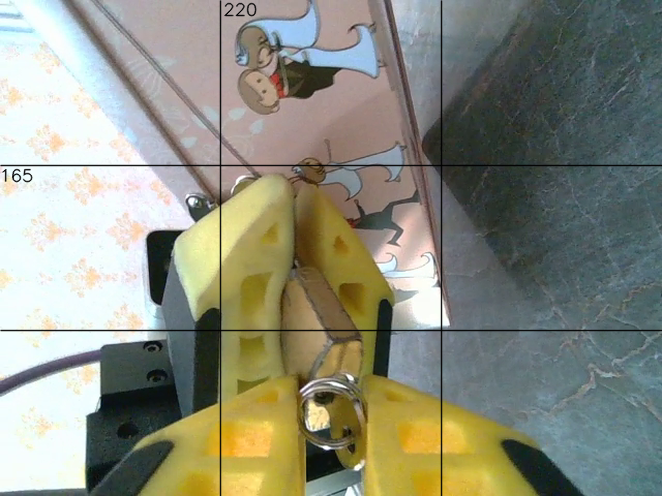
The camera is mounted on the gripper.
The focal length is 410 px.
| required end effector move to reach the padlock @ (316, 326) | left 0.5 centimeters, up 1.8 centimeters, forward 0.2 centimeters |
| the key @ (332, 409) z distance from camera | 8.9 centimeters |
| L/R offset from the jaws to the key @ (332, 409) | left 0.1 centimeters |
